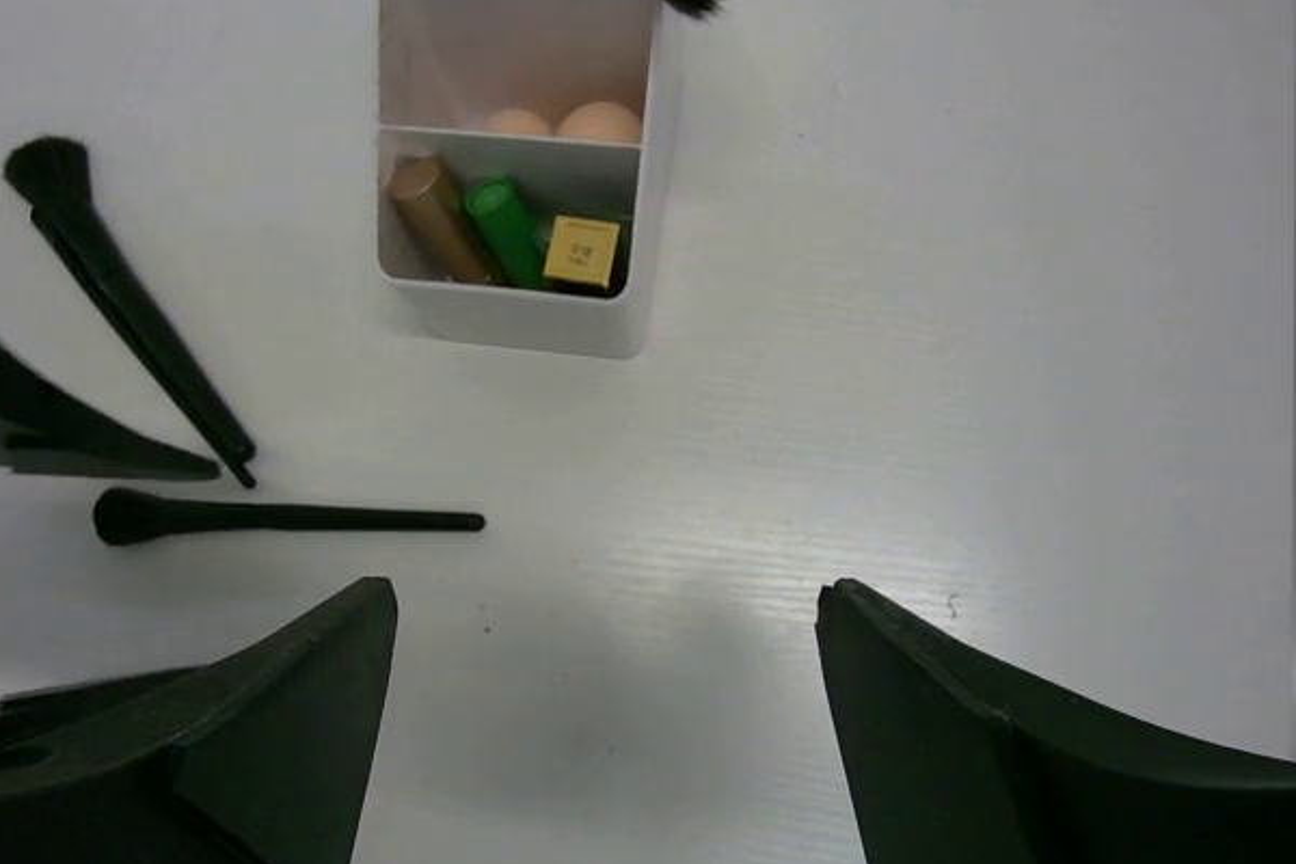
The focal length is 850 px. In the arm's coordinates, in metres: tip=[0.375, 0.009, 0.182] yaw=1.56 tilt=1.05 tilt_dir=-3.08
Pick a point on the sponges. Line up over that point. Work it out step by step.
Sponges: at (610, 124)
Going straight down, the gripper lands at: (667, 617)
Offset right in the picture ≈ -0.015 m
Offset up in the picture ≈ 0.179 m
Picture right, in the arm's axes = (cos(yaw), sin(yaw)) = (cos(1.56), sin(1.56)) = (0.011, 1.000)
Picture up, in the arm's axes = (-sin(yaw), cos(yaw)) = (-1.000, 0.011)
Move = offset right · picture right + offset up · picture up = -0.015 · (0.011, 1.000) + 0.179 · (-1.000, 0.011) = (-0.179, -0.013) m
New position = tip + move = (0.375, 0.009) + (-0.179, -0.013) = (0.196, -0.004) m
Distance to move = √((-0.179)² + (-0.013)²) = 0.179 m
Lined up already (within 0.02 m)? 0.179 ≥ 0.02, so no
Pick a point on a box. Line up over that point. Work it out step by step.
Box: at (530, 316)
Going straight down, the gripper lands at: (667, 617)
Offset right in the picture ≈ -0.047 m
Offset up in the picture ≈ 0.110 m
Picture right, in the arm's axes = (cos(yaw), sin(yaw)) = (cos(1.56), sin(1.56)) = (0.011, 1.000)
Picture up, in the arm's axes = (-sin(yaw), cos(yaw)) = (-1.000, 0.011)
Move = offset right · picture right + offset up · picture up = -0.047 · (0.011, 1.000) + 0.110 · (-1.000, 0.011) = (-0.111, -0.046) m
New position = tip + move = (0.375, 0.009) + (-0.111, -0.046) = (0.264, -0.037) m
Distance to move = √((-0.111)² + (-0.046)²) = 0.120 m
Lined up already (within 0.02 m)? 0.120 ≥ 0.02, so no
